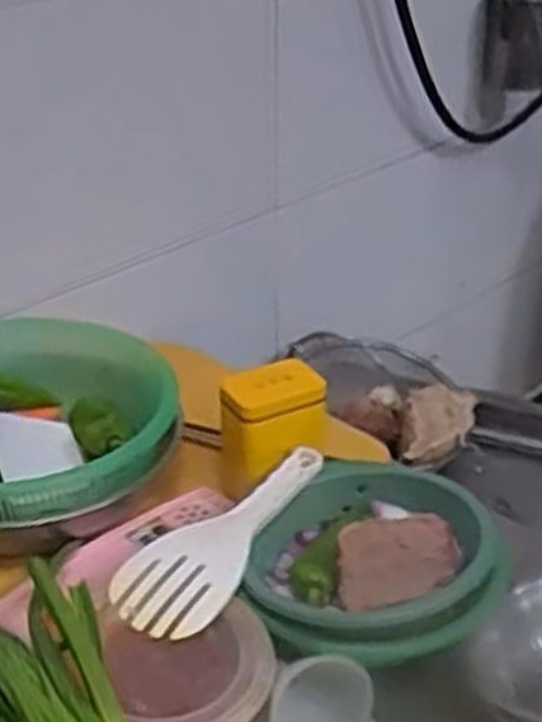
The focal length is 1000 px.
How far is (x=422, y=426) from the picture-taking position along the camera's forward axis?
1266 millimetres

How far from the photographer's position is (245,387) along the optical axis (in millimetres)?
915

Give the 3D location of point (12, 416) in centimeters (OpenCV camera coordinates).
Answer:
(-25.4, 5.6, 98.1)

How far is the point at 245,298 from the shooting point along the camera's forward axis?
147.0 cm

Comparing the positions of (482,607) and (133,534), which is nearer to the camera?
(482,607)

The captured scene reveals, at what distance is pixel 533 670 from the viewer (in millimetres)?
783

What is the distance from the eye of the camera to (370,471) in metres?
0.919

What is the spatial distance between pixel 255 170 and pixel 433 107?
0.328 m

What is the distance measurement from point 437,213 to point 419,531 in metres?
1.000

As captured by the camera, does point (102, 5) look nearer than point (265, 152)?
Yes

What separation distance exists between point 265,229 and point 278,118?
0.139 m

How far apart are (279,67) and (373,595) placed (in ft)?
2.569

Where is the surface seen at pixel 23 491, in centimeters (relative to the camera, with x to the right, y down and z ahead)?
(-20.7, 11.0, 82.7)

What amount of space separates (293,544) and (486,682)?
8.06 inches

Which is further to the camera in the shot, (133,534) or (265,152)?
(265,152)

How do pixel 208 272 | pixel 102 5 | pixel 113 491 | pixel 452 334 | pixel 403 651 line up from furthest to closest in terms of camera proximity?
pixel 452 334 > pixel 208 272 > pixel 102 5 > pixel 113 491 > pixel 403 651

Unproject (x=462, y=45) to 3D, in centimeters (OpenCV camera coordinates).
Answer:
(26.9, -43.5, 154.4)

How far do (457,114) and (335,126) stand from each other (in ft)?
0.840

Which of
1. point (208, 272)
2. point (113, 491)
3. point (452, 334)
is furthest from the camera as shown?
point (452, 334)

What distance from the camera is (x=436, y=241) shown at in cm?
172.3

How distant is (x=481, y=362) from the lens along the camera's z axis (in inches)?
77.60

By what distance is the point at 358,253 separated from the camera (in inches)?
61.99

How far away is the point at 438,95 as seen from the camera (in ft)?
5.102
